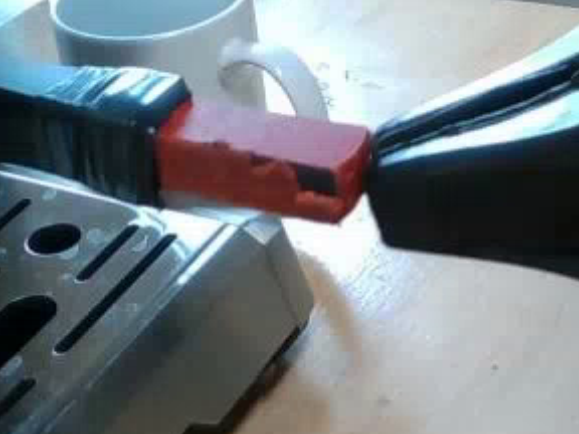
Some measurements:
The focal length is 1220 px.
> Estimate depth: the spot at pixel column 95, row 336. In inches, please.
14.7 in.
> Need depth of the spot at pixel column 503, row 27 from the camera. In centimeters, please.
65.1 cm.
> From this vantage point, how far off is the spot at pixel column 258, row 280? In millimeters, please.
410 mm.
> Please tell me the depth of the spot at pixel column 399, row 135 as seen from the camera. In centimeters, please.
26.5 cm.
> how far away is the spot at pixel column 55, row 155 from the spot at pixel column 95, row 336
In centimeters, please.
9.9 cm.
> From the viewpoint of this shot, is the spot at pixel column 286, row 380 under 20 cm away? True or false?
False.
